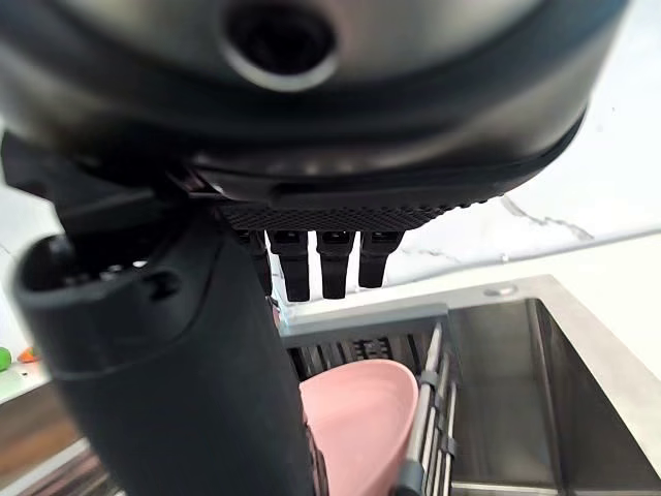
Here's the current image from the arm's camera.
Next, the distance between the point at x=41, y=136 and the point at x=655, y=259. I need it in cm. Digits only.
44.2
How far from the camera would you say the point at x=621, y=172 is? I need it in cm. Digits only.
37.2
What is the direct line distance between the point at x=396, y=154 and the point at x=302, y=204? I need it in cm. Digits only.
2.1
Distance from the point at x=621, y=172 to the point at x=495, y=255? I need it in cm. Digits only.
16.8
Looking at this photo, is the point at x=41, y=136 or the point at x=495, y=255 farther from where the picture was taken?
point at x=495, y=255
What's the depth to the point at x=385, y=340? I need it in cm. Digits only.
28.4
